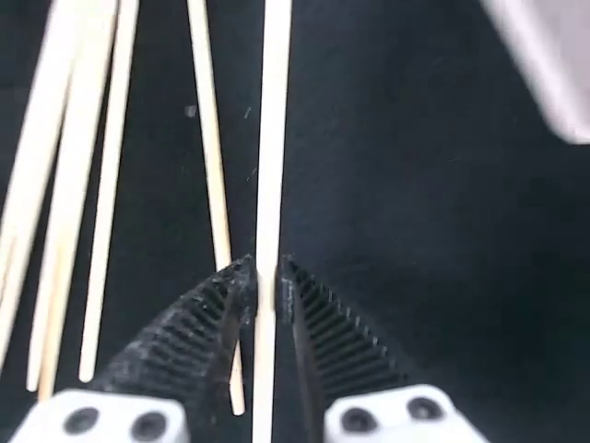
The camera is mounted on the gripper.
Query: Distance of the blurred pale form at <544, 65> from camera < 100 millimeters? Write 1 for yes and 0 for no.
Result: 0
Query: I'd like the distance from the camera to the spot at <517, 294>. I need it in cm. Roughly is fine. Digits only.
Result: 18
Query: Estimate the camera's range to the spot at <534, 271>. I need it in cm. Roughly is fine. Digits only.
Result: 18
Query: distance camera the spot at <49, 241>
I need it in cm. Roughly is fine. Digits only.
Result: 17
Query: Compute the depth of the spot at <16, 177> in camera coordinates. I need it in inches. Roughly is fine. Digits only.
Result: 7
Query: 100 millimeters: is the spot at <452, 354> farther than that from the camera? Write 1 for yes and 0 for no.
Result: 1
